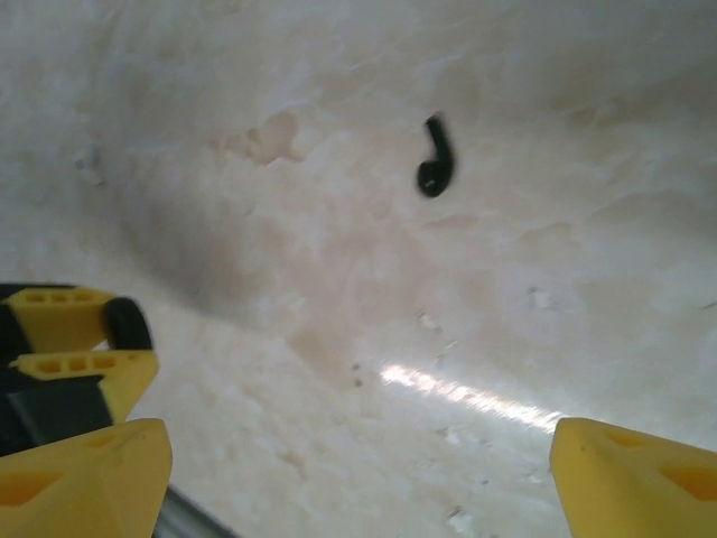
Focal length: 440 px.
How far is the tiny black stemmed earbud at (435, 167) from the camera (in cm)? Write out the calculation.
Real size ≈ 2.9 cm
Edges: (431, 196), (443, 126)
Size in pixels = √((443 - 431)² + (196 - 126)²) = 71 px
Distance from the camera = focal length × real size / size in pixels = 440 × 2.9 / 71 = 18.0 cm
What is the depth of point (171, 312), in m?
0.325
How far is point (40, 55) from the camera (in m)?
0.390
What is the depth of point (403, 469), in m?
0.222
